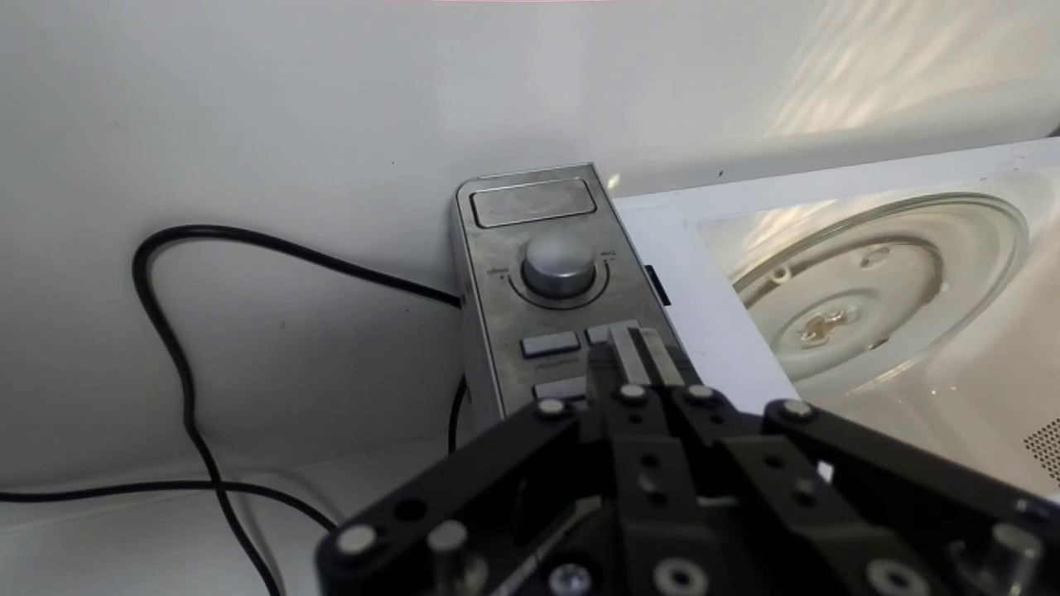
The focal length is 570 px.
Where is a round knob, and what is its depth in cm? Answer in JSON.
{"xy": [559, 262], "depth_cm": 24.2}
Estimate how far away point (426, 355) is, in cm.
42.9
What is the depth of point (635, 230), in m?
0.312
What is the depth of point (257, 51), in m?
0.239
